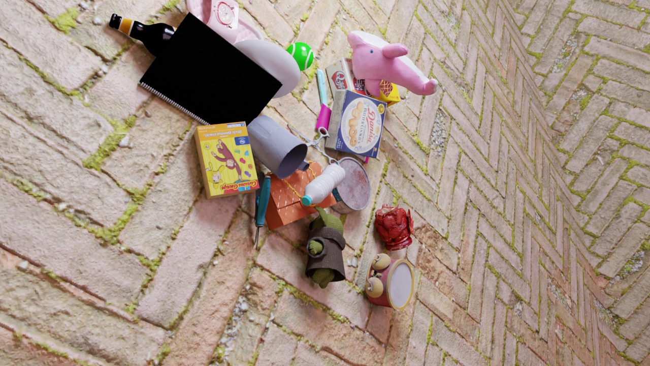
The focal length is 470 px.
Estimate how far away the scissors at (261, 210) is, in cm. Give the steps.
Edge pixels: (267, 175), (254, 248)
Physical size across the line of sight ≈ 13.8 cm
Size in the image = √((267 - 254)² + (248 - 175)²) = 74 px
Depth = focal length · physical size / size in the image = 470 · 13.8 / 74 = 87.6 cm
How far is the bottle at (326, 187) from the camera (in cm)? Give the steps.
Edge pixels: (303, 205), (341, 167)
Physical size across the line of sight ≈ 11.0 cm
Size in the image = √((341 - 303)² + (205 - 167)²) = 54 px
Depth = focal length · physical size / size in the image = 470 · 11.0 / 54 = 95.7 cm
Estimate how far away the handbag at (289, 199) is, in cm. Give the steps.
Edge pixels: (265, 218), (331, 192)
Physical size across the line of sight ≈ 14.9 cm
Size in the image = √((331 - 265)² + (218 - 192)²) = 71 px
Depth = focal length · physical size / size in the image = 470 · 14.9 / 71 = 98.6 cm
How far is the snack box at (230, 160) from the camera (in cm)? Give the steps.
Edge pixels: (219, 123), (233, 195)
Physical size across the line of sight ≈ 13.2 cm
Size in the image = √((233 - 219)² + (195 - 123)²) = 73 px
Depth = focal length · physical size / size in the image = 470 · 13.2 / 73 = 85.0 cm
